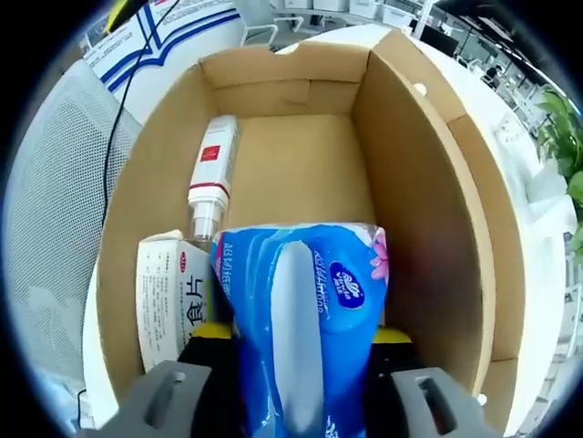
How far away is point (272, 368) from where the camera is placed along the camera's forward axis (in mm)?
62

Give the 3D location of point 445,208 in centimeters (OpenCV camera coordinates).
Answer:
(6.6, -1.2, 7.0)

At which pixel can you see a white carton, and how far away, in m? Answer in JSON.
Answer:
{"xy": [171, 301], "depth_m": 0.068}

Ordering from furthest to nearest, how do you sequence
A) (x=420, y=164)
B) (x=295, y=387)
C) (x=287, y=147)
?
(x=287, y=147) → (x=420, y=164) → (x=295, y=387)

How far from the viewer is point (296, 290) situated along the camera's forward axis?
7.4cm

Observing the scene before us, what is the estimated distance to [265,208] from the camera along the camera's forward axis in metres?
0.145

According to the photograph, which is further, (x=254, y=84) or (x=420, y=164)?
(x=254, y=84)

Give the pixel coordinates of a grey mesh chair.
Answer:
(55, 219)

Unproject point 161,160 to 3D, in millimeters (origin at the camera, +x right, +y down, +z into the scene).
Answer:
(-87, -47, 89)

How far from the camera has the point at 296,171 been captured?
0.156 metres

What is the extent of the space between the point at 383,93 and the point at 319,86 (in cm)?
6.6

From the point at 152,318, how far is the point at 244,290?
5.0cm

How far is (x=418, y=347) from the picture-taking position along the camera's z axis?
8.0cm

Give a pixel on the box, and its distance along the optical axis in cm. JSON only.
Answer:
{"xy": [428, 192], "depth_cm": 8.2}

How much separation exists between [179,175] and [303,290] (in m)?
0.115

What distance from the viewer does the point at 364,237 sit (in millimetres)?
87

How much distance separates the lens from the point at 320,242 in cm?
8.1

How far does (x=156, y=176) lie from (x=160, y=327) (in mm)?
83

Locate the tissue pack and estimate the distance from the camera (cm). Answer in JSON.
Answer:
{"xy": [301, 319], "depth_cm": 6.9}

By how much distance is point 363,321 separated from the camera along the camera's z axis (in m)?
0.070

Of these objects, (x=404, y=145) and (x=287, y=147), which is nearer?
(x=404, y=145)

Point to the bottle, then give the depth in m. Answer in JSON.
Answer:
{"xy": [211, 178], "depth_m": 0.123}
